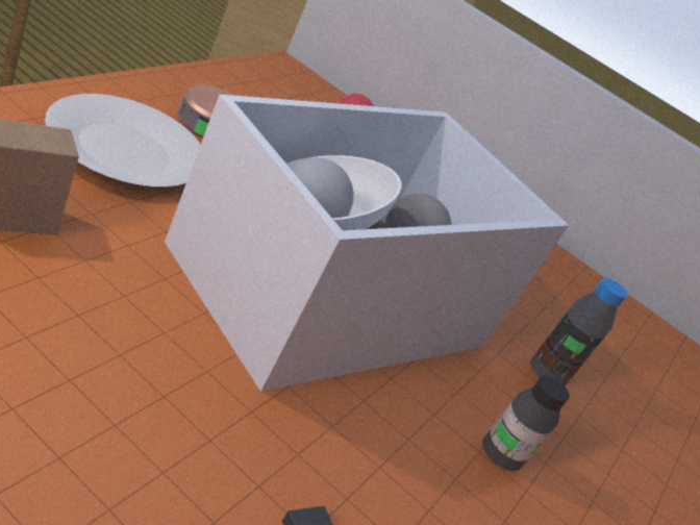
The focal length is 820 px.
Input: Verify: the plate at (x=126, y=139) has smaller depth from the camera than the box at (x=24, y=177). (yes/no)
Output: No
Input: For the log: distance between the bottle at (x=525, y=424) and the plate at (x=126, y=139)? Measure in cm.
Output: 53.0 cm
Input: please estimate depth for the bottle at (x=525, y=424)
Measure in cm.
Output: 73.3 cm
